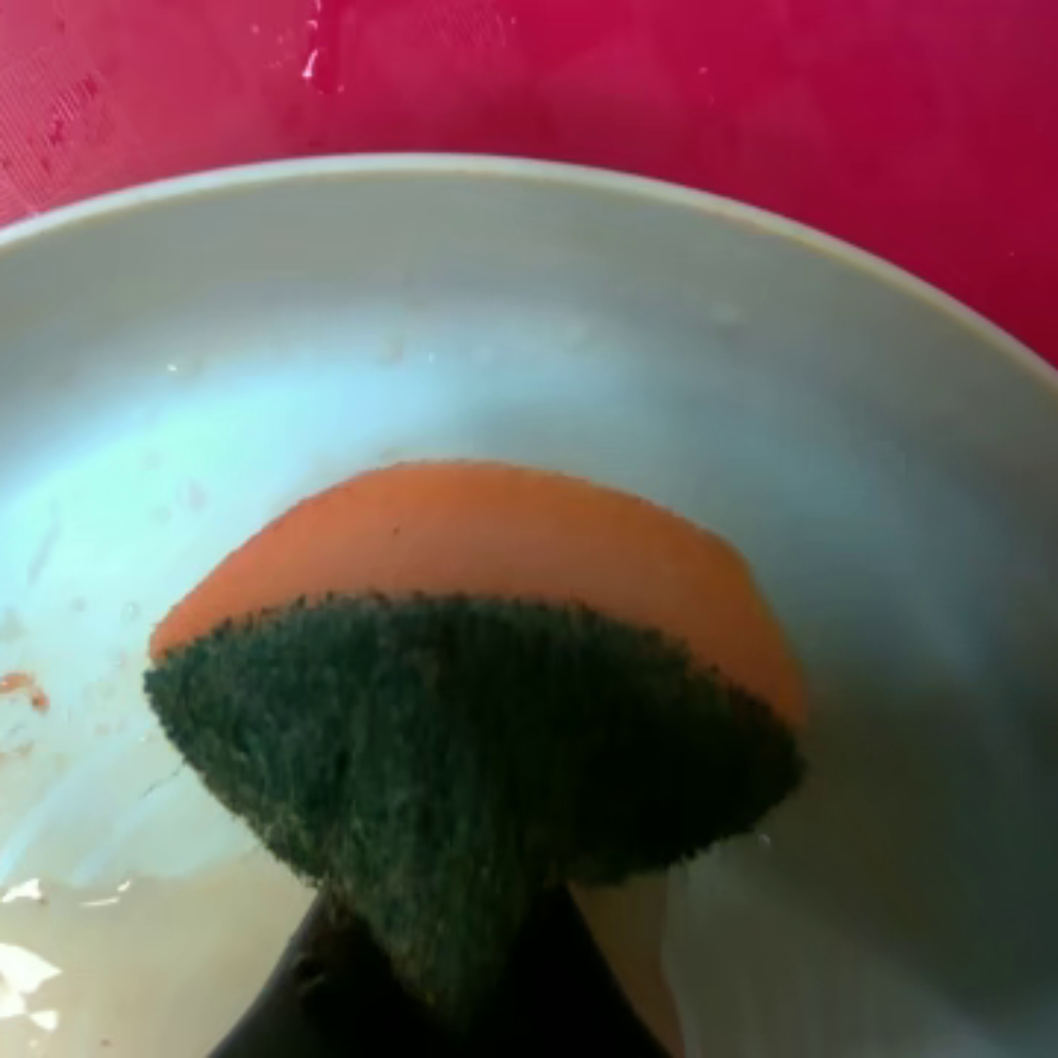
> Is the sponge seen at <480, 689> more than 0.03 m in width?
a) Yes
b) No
a)
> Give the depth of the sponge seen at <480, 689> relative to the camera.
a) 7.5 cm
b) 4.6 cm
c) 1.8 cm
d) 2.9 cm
a)
